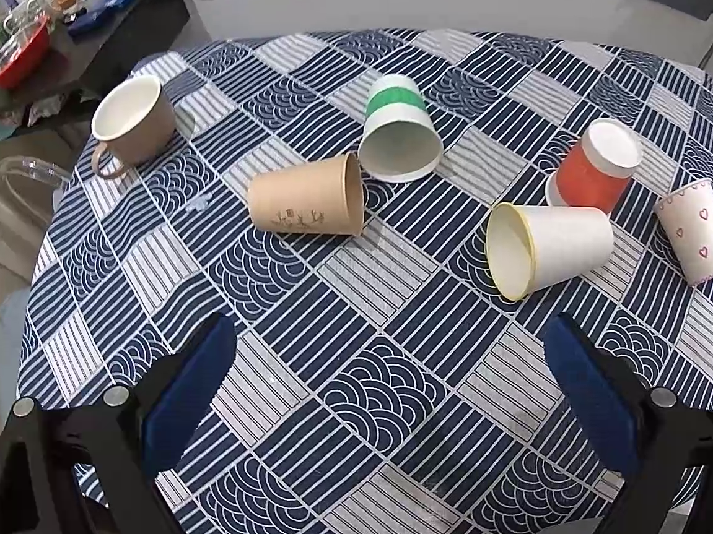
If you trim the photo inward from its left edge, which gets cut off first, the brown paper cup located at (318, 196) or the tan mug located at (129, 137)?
the tan mug
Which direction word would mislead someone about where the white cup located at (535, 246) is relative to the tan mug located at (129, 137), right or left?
left
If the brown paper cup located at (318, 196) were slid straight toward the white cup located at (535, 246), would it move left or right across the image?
right
